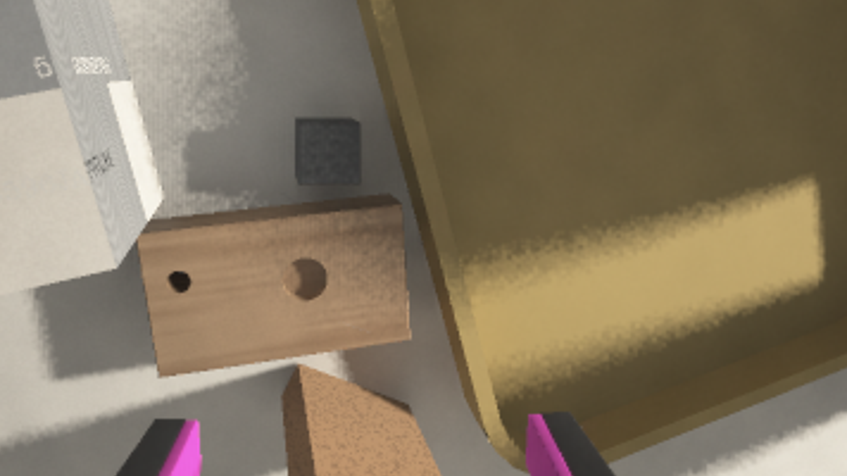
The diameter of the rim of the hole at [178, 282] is 0.7 cm.
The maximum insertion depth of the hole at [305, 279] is 0.5 cm.
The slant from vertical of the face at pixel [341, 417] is 0°.
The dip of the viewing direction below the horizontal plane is 68°.
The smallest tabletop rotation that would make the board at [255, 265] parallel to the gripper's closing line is 4°.
